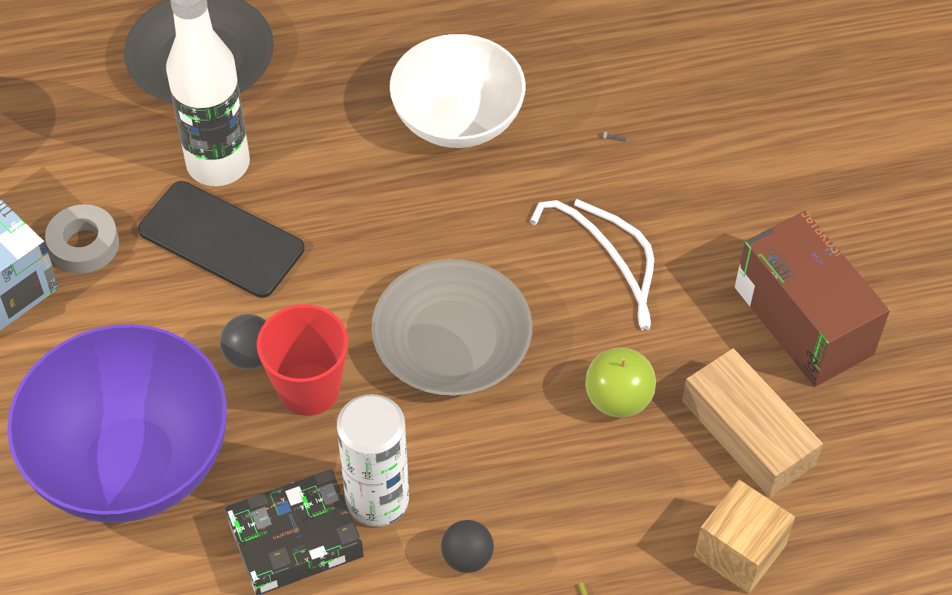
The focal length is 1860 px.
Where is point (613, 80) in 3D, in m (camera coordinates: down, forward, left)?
(-0.210, 1.805, -0.134)

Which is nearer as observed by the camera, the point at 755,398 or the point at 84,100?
the point at 755,398

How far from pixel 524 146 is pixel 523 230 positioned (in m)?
0.097

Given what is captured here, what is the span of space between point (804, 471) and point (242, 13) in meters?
0.711

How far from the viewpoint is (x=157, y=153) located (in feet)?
5.753

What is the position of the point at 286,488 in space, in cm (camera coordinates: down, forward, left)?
(15.7, 152.9, 15.5)

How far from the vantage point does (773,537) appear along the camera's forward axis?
1.478 meters

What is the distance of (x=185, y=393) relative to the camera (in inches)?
62.33

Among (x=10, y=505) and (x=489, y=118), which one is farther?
(x=489, y=118)

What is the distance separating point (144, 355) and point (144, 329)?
0.101 ft

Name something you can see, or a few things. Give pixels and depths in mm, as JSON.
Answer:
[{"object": "plate", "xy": [451, 327], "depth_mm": 1644}, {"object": "box", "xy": [811, 298], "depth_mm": 1579}]

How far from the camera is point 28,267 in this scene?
63.60 inches

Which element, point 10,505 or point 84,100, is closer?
point 10,505

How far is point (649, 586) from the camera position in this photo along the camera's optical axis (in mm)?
1514

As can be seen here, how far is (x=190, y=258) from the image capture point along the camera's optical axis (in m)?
1.680

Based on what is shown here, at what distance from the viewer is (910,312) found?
1660mm

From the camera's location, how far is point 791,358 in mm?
1631

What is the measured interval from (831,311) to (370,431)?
1.363 feet
